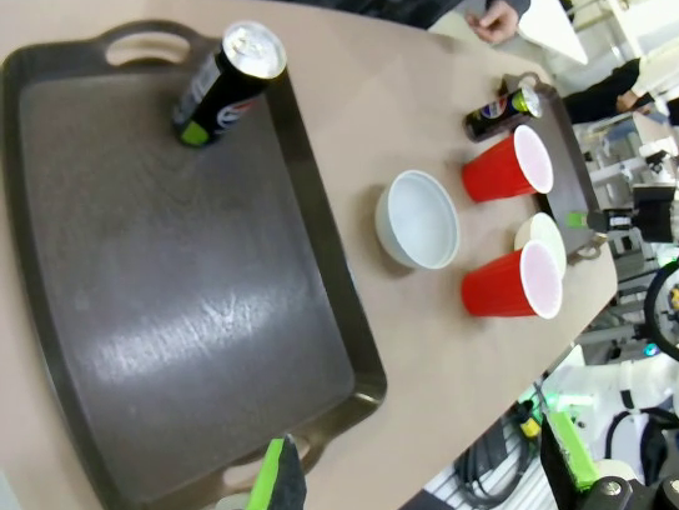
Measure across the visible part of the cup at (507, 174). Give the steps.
True span ≈ 7.8 cm
Endpoints: (503, 140), (510, 196)
Apparent span = √((510 - 503)² + (196 - 140)²) = 56 px
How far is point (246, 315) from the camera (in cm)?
39.5
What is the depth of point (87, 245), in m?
0.300
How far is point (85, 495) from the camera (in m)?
0.255
